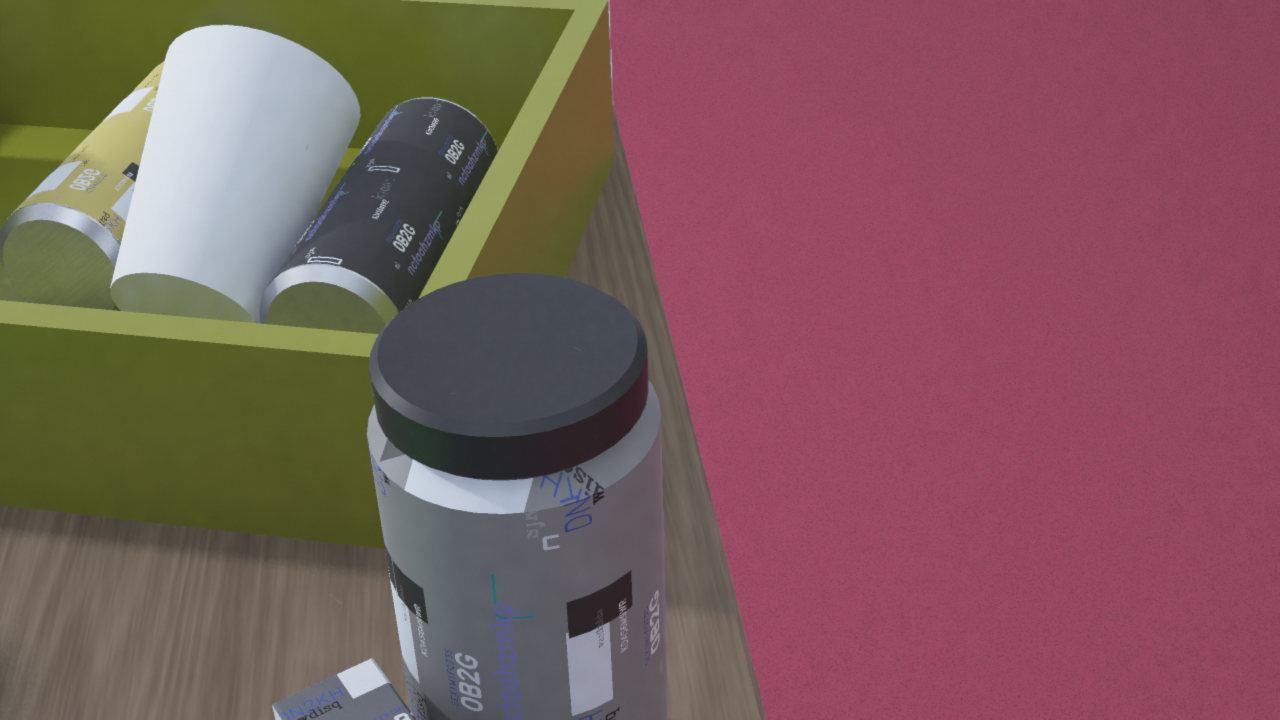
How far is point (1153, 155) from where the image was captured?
2.15 m

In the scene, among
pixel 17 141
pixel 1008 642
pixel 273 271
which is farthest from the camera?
pixel 1008 642

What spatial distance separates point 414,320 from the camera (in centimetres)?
35.2

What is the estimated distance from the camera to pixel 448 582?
0.34 m

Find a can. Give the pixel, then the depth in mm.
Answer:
[384,221], 566 mm

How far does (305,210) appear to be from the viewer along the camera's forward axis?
575mm

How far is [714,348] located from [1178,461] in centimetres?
51.2

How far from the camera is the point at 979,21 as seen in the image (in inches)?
99.12

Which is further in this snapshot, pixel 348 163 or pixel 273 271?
pixel 348 163

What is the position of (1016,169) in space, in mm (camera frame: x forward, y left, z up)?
(2132, -500, 253)

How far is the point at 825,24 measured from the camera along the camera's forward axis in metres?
2.52

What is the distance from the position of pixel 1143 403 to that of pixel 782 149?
0.68m

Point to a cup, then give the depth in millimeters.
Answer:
(230, 172), 551 millimeters

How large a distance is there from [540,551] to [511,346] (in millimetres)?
44

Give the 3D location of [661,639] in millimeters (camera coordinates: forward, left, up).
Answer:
(385, -5, -67)

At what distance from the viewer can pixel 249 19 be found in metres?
0.69

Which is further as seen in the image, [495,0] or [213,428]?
[495,0]

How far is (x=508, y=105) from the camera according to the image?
0.69m
